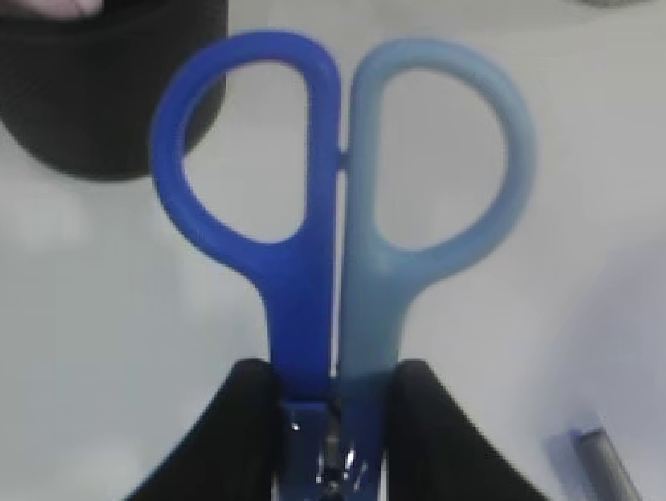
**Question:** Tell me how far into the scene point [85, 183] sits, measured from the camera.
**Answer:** Approx. 25.1 cm

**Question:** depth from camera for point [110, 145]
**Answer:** Approx. 22.1 cm

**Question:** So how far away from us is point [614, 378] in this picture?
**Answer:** Approx. 26.5 cm

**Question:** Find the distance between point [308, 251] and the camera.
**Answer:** Approx. 10.1 cm

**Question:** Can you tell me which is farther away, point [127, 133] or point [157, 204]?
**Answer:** Point [157, 204]

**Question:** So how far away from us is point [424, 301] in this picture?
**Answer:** Approx. 26.1 cm

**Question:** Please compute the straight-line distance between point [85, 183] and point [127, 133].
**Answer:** Approx. 4.6 cm

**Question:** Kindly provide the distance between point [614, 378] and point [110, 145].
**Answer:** Approx. 18.7 cm

